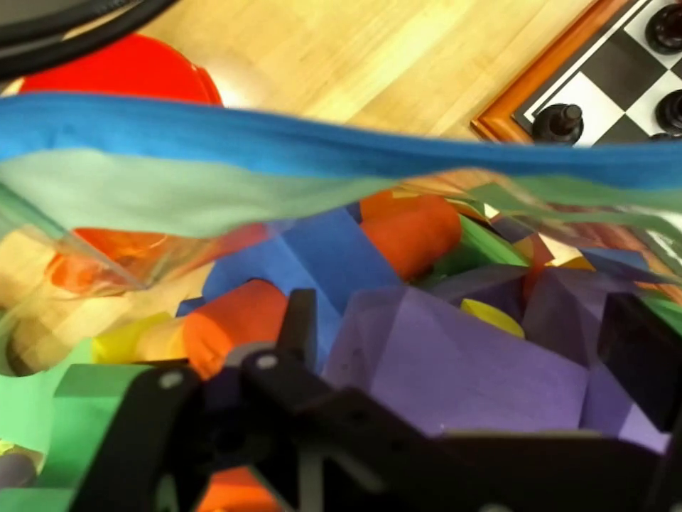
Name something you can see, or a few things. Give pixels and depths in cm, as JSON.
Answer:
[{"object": "large purple foam block", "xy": [464, 369], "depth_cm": 15.3}, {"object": "blue block", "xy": [343, 249], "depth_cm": 19.9}, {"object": "orange cylinder", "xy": [232, 326], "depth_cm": 18.7}]

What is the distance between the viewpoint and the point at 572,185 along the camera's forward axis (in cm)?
7.9

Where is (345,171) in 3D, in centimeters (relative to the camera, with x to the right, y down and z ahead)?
(0.1, -1.3, 8.1)

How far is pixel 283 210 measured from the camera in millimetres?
111

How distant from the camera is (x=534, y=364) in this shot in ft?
0.516

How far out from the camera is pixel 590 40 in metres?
0.340

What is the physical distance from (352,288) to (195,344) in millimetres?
63

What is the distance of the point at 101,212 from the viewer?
0.123 m

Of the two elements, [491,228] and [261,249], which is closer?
[261,249]

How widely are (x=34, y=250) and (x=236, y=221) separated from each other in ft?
1.180

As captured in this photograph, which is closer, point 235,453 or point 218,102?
point 235,453

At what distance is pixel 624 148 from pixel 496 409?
4.02 inches

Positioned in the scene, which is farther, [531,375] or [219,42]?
[219,42]

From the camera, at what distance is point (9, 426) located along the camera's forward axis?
13.59 inches

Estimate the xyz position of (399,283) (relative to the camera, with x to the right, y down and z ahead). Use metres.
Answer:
(0.023, 0.011, 0.202)

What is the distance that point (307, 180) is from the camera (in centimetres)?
8.7

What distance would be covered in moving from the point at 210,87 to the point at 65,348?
0.230 m

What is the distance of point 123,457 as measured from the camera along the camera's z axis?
0.288 ft
